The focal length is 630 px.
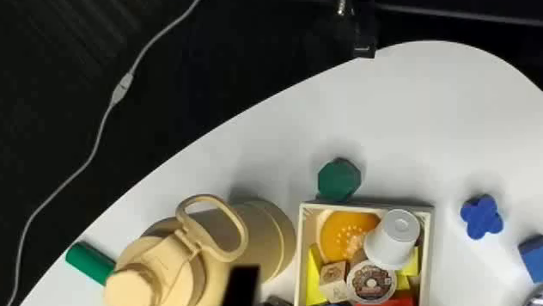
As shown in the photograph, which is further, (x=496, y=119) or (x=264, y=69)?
(x=264, y=69)

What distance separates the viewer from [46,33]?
1650 millimetres

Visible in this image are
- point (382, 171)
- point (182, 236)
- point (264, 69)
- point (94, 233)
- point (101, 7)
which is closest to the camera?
point (182, 236)

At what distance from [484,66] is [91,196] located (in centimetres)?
121.6

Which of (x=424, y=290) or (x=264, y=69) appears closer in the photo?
(x=424, y=290)

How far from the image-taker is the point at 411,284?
642mm

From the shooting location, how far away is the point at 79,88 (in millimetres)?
1629

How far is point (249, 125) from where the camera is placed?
2.356 feet

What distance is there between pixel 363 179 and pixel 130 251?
291 millimetres

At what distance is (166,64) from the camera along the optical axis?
1.561m

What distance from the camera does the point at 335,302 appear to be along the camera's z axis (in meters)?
0.658

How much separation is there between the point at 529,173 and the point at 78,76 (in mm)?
1262

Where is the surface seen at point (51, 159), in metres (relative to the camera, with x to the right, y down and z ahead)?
(-0.561, 0.020, 1.660)

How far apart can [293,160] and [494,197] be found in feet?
0.719

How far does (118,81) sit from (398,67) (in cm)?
106.3

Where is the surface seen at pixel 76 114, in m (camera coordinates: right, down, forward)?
(-0.485, -0.092, 1.633)

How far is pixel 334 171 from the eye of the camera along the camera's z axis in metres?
0.650

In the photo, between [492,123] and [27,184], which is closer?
[492,123]

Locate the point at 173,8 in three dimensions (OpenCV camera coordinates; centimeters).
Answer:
(-22.7, -33.8, 154.9)

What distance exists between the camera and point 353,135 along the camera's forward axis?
0.683m

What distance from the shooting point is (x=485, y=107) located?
641 millimetres

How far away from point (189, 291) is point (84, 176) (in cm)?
122.3

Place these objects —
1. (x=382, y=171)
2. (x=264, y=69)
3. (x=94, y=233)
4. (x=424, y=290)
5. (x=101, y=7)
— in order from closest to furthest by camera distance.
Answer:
(x=424, y=290)
(x=382, y=171)
(x=94, y=233)
(x=264, y=69)
(x=101, y=7)
